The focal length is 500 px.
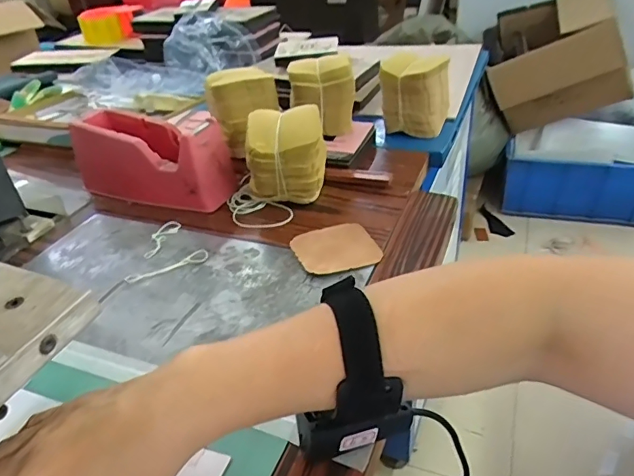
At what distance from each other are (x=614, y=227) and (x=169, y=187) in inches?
74.75

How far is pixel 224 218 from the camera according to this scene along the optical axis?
55.4 centimetres

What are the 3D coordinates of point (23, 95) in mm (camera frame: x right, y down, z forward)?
(-486, -235, 818)

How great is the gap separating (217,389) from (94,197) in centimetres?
46.0

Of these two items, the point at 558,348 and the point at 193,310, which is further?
the point at 193,310

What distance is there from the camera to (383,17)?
2.33 meters

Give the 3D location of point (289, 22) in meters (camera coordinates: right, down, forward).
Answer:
(-0.121, -0.959, 2.204)

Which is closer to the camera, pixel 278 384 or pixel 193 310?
pixel 278 384

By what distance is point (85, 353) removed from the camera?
403mm

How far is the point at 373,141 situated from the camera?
69.8cm

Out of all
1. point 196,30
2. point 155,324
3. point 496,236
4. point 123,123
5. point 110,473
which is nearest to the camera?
point 110,473

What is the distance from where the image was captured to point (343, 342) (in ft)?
0.86

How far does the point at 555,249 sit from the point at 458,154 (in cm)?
104.6

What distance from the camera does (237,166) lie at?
24.45 inches

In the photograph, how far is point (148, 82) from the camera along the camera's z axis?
2.749ft

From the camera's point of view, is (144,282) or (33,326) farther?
(144,282)

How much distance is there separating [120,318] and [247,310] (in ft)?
0.37

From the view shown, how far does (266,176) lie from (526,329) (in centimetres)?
34.0

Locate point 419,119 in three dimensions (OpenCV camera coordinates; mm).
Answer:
(140, -162, 675)

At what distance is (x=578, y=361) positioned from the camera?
0.26 m

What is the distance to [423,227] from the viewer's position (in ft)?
1.69

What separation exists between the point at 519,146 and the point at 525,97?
0.21 metres

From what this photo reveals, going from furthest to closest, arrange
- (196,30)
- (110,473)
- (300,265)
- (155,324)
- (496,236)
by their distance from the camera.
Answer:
(496,236), (196,30), (300,265), (155,324), (110,473)
